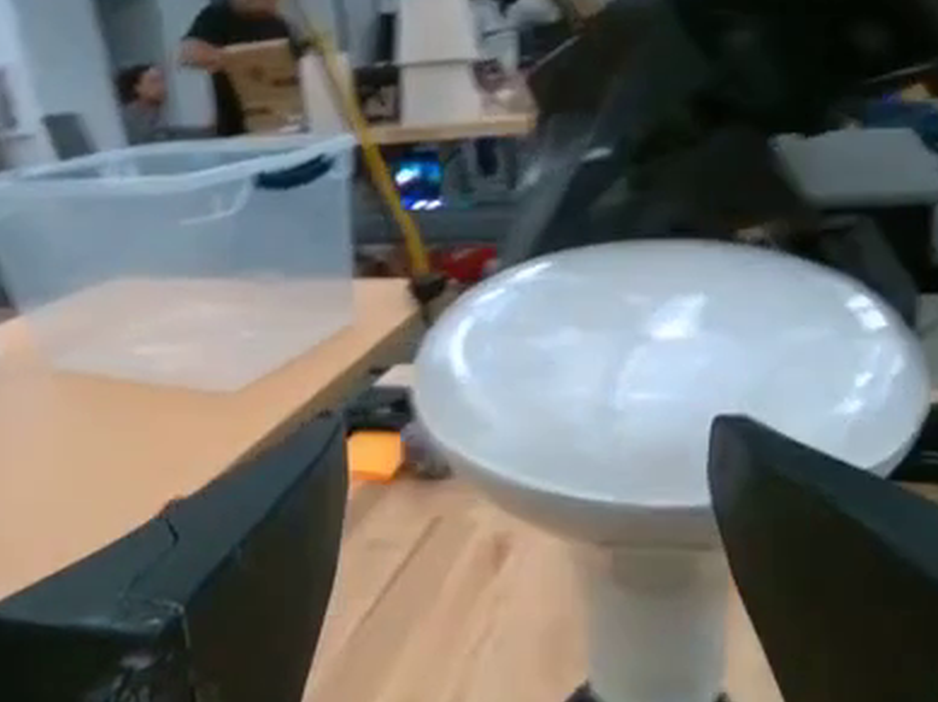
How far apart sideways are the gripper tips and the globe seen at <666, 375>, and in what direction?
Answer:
2.6 centimeters right
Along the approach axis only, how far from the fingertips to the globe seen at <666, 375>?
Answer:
3.2 centimeters
